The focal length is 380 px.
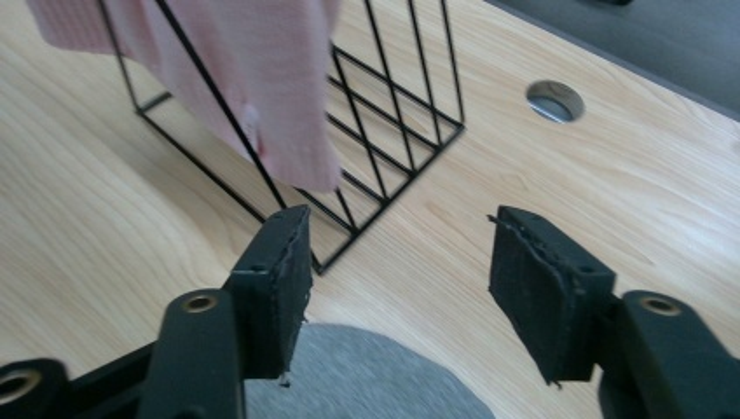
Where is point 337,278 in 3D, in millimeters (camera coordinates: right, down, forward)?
(-19, 41, 228)

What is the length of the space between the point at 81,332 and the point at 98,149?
129 mm

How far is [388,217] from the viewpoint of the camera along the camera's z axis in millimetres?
251

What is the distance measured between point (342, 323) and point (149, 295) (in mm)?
112

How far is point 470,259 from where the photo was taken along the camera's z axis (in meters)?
0.240

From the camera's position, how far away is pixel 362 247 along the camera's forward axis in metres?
0.239

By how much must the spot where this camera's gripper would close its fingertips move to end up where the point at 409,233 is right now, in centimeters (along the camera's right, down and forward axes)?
(1.7, 0.9, 13.4)

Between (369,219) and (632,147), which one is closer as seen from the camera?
(369,219)

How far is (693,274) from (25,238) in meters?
0.420

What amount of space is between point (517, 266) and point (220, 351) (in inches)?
2.36

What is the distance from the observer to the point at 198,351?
0.174 feet

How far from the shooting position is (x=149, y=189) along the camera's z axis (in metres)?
0.250

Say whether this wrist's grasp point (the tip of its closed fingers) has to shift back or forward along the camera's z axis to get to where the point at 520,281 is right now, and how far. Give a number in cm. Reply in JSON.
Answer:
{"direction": "back", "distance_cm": 3.2}

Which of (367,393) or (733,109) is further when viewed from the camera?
(733,109)

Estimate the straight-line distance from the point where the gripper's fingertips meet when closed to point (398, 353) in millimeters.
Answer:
115

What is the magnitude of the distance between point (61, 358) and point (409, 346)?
0.600 ft

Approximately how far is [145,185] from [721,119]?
455mm

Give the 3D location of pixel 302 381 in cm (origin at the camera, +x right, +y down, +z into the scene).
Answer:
(-3.4, 8.8, 19.3)

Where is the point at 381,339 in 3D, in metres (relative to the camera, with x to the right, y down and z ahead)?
(0.007, 0.071, 0.206)

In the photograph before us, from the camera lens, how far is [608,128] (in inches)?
12.04

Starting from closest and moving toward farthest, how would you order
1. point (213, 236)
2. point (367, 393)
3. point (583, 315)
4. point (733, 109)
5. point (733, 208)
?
point (583, 315)
point (367, 393)
point (213, 236)
point (733, 208)
point (733, 109)

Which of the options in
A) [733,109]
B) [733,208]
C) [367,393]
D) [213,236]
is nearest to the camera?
[367,393]

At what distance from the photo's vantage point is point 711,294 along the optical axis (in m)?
0.239

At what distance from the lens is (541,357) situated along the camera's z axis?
0.241 ft

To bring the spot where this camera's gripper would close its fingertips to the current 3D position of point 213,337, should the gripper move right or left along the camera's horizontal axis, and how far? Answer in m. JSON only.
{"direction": "left", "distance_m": 0.031}

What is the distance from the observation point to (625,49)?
1300 mm

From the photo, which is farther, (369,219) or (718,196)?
(718,196)
